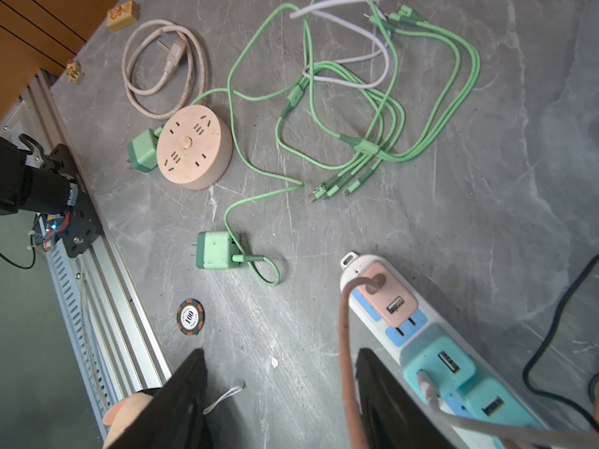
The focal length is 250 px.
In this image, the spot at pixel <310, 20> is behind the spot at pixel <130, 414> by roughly 9.6 cm.
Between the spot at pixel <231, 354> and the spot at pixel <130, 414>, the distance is 10.2 cm.
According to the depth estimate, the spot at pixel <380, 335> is 22.2 cm from the camera.
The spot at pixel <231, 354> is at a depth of 28.7 cm.
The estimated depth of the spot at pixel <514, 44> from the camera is 25.6 cm.
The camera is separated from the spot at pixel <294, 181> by 29.3 cm.
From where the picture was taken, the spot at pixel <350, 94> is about 29.3 cm away.
